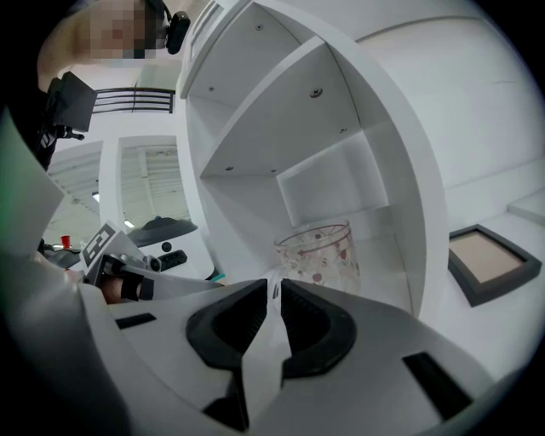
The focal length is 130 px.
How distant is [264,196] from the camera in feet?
1.077

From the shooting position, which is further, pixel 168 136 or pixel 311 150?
pixel 168 136

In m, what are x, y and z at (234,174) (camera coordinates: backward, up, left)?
(-0.262, 0.094, 0.085)

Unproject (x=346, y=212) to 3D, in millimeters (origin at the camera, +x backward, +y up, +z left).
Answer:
(-290, 13, -175)

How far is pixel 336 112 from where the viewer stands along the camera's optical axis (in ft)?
0.465

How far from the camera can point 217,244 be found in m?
0.224

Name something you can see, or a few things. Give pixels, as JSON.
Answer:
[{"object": "cup", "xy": [318, 252]}]

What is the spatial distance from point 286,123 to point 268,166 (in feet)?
0.467

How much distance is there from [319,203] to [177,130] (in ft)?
6.747

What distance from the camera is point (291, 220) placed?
39.2 centimetres

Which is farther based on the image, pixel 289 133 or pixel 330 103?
pixel 289 133

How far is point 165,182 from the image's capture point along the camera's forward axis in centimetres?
249.0

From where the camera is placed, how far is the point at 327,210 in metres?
0.322

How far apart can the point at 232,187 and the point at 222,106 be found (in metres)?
0.255

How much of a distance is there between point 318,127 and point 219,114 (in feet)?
0.873

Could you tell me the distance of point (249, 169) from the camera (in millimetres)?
269

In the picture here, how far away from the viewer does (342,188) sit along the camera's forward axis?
0.285 metres

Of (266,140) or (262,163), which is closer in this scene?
(266,140)
